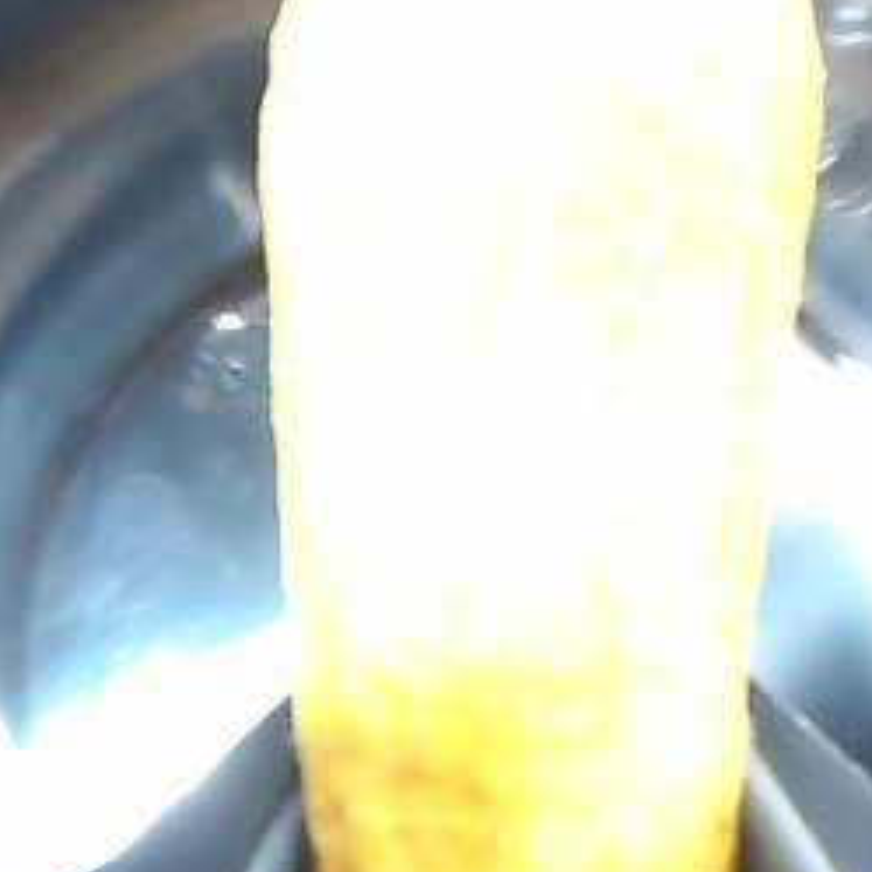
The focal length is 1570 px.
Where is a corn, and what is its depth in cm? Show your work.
Position in the image: (534, 453)
Edge pixels: (285, 537), (765, 537)
Size in the image = 765 - 285 = 480 px
Actual size ≈ 2.9 cm
Distance = focal length * actual size / size in the image = 1570 * 2.9 / 480 = 9.5 cm
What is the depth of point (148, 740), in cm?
21.7
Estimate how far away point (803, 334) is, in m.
0.228
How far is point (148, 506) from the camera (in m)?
0.217
